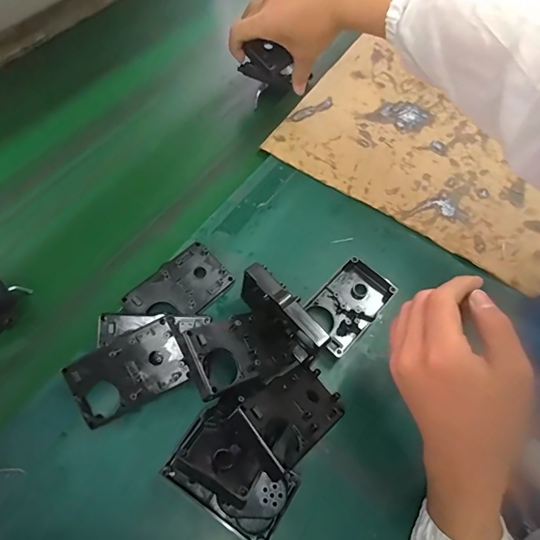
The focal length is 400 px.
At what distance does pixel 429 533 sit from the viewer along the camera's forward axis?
1.035 ft

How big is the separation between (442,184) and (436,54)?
0.185m

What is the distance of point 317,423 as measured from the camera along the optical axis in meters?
0.329

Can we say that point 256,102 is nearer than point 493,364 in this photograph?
No

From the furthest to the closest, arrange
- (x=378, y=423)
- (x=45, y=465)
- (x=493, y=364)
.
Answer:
1. (x=378, y=423)
2. (x=45, y=465)
3. (x=493, y=364)

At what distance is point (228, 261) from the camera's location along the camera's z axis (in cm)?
44.1

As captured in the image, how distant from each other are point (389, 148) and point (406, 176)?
4.8cm

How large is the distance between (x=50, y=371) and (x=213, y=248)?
20.3cm

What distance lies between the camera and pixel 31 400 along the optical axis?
36.0 centimetres

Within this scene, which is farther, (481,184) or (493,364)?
(481,184)

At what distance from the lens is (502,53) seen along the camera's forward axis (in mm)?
328

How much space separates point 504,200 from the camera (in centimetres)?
51.0

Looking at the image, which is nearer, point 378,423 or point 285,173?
point 378,423

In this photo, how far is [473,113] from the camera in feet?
1.243

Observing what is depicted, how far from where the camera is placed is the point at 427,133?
0.556 m

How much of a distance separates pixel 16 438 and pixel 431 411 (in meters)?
0.336

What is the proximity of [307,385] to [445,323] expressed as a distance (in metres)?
0.141

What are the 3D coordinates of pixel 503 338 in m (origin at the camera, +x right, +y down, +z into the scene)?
(0.160, 0.047, 0.270)

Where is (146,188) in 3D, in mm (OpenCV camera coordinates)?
(-169, -111, 542)

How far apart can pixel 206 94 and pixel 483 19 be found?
370mm

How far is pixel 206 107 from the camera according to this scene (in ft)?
1.869

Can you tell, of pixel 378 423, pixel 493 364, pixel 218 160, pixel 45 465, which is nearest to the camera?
pixel 493 364

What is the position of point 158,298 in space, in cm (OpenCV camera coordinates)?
(-10.9, 2.8, 38.9)
